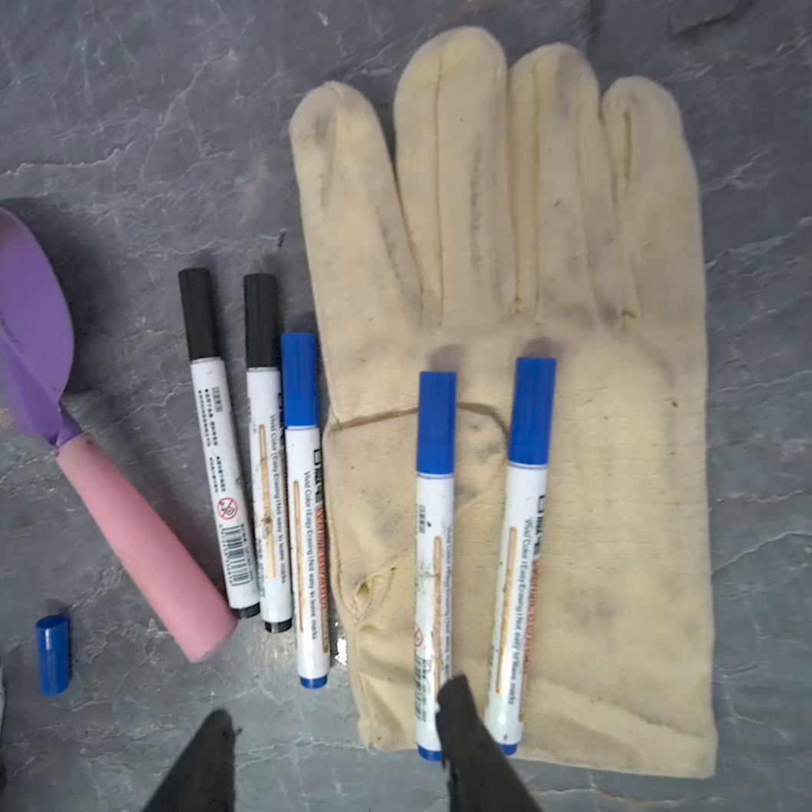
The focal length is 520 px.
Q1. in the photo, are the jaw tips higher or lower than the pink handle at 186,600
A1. lower

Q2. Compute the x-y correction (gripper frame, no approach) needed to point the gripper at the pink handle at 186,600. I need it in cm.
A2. left by 6; down by 6

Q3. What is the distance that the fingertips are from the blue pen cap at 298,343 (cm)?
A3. 14

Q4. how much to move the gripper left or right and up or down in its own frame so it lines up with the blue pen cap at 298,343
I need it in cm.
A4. left by 1; up by 3

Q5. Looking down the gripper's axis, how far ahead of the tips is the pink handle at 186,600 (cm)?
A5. 10

